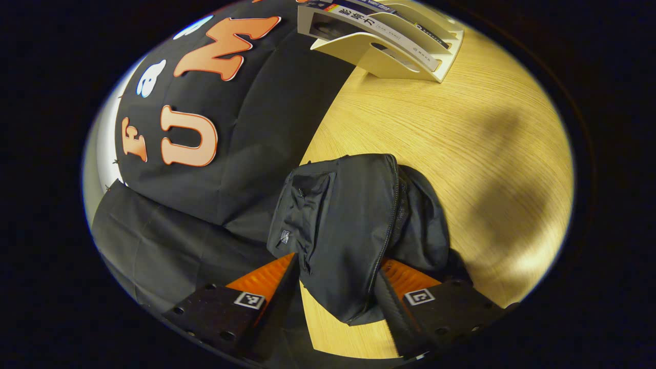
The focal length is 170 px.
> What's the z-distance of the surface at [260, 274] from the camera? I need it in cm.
9.8 cm or so.
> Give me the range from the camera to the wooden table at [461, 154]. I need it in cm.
Maybe 12.8 cm.
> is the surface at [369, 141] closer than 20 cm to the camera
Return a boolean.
false
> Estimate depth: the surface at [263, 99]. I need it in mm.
The surface at [263, 99] sits about 496 mm away.
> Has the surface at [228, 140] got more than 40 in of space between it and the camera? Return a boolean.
false
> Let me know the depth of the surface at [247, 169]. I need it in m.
That's 0.717 m.
